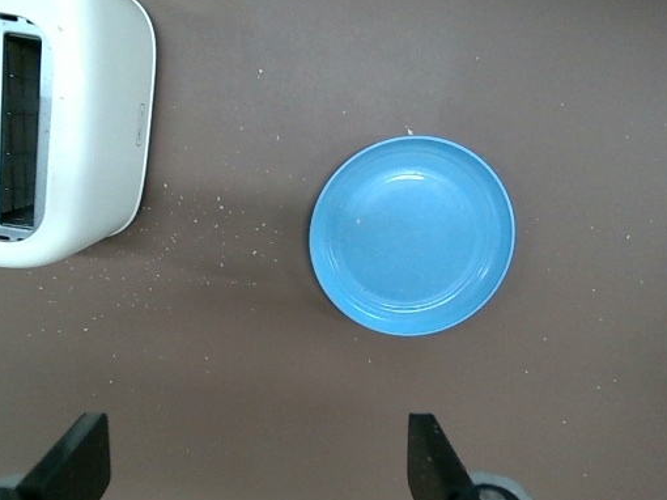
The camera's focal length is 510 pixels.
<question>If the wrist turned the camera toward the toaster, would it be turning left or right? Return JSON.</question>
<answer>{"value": "left"}</answer>
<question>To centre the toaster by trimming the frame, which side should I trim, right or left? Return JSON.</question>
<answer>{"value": "right"}</answer>
